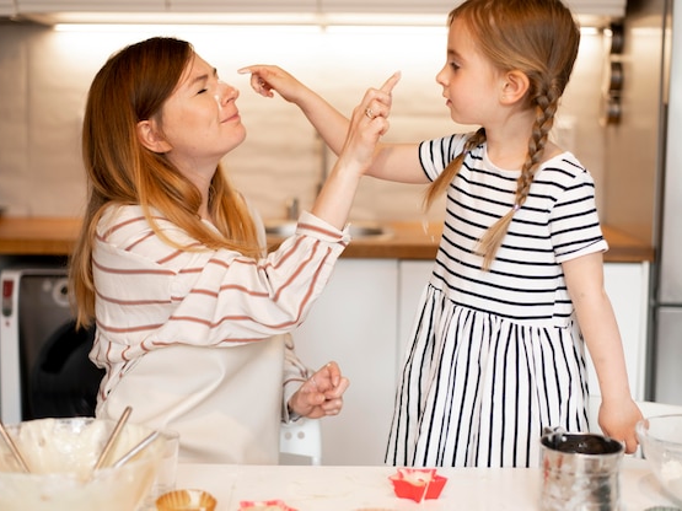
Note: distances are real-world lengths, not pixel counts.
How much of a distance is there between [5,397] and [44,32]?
1161 millimetres

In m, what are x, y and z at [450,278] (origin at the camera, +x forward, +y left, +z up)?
(1.80, -0.19, -0.04)

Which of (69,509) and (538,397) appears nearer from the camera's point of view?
(69,509)

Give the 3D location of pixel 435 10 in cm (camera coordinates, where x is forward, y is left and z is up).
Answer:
(284, -26, 67)

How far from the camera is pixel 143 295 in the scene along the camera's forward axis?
1562mm

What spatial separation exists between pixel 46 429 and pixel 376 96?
66 centimetres

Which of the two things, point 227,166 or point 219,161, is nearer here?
point 219,161

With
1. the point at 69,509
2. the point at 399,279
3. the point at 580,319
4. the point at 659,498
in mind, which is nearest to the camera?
the point at 69,509

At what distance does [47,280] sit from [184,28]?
91 cm

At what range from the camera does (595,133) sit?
10.6ft

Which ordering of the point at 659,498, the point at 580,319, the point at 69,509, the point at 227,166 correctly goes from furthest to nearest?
the point at 227,166, the point at 580,319, the point at 659,498, the point at 69,509

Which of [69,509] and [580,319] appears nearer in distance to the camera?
[69,509]

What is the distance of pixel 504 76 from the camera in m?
1.69

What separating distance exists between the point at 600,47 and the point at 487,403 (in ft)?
5.87

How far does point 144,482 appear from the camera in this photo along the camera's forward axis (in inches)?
41.7

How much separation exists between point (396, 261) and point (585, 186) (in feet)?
3.72

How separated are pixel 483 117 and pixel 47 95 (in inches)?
77.0

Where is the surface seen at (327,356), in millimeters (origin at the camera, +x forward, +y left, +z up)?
(2799, 36, -272)

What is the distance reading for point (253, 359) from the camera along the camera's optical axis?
5.45ft

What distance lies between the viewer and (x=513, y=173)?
1729 millimetres

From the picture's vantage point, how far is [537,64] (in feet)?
5.46

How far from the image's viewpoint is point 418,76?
321cm

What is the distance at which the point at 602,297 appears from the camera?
1613mm
